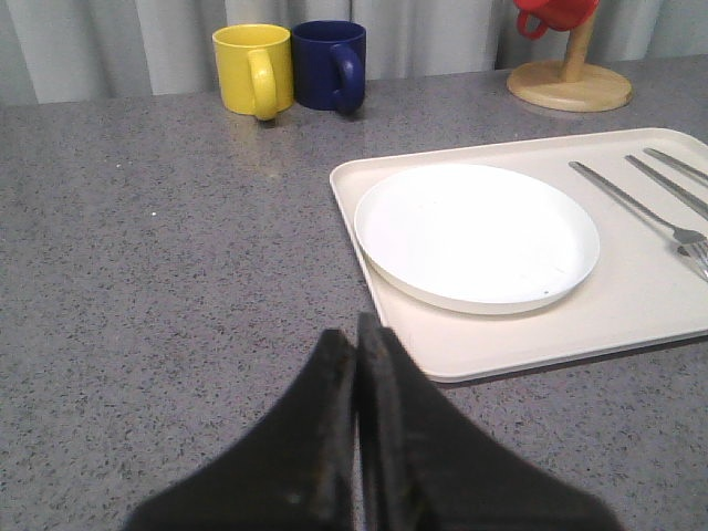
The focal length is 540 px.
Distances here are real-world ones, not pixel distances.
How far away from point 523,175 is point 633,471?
0.299 m

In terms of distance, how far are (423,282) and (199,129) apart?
1.125 feet

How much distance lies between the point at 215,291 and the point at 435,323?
15.6 cm

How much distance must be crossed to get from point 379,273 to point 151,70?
0.446 meters

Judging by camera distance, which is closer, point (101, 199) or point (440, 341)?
point (440, 341)

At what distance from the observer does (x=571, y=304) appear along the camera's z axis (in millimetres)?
372

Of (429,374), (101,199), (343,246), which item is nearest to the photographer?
(429,374)

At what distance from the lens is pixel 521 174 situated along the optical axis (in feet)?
1.565

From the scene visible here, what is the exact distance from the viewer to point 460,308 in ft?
1.181

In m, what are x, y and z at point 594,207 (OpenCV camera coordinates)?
(0.206, -0.029, 0.470)

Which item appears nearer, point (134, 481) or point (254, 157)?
point (134, 481)

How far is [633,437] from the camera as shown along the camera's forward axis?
0.959ft

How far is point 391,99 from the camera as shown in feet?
2.208

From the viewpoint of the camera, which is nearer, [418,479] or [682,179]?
[418,479]

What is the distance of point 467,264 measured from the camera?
1.323ft

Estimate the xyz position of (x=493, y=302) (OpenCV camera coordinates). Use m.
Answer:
(0.090, 0.040, 0.354)

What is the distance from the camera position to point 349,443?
3.61 inches

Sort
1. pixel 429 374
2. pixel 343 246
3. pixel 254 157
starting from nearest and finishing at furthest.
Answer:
pixel 429 374 < pixel 343 246 < pixel 254 157

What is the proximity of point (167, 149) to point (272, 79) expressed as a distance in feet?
0.434

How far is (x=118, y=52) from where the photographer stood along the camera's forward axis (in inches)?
26.53

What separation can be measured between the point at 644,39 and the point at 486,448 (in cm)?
87.3

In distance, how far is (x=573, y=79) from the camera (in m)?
0.684

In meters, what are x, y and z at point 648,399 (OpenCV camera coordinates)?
(0.167, 0.091, 0.312)
